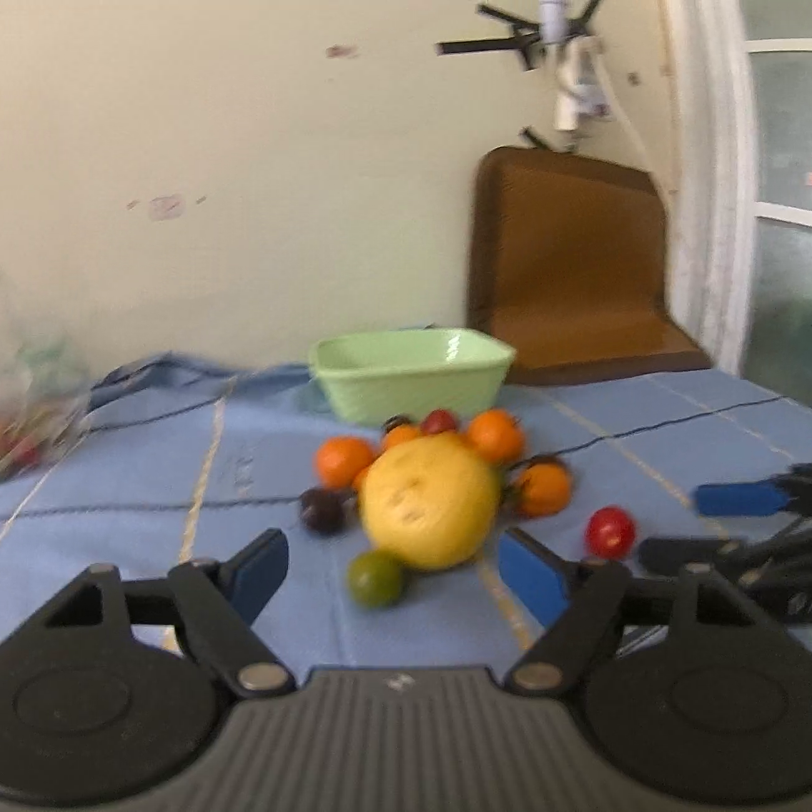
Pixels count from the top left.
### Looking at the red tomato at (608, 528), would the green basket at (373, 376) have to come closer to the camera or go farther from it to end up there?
Closer

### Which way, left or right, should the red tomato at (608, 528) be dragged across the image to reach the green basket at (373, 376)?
Left

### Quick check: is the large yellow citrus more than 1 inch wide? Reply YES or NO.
YES

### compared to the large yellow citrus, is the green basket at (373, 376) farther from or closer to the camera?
Farther

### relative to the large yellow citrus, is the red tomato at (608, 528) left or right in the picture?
Right

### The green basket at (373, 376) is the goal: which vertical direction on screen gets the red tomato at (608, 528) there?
Up

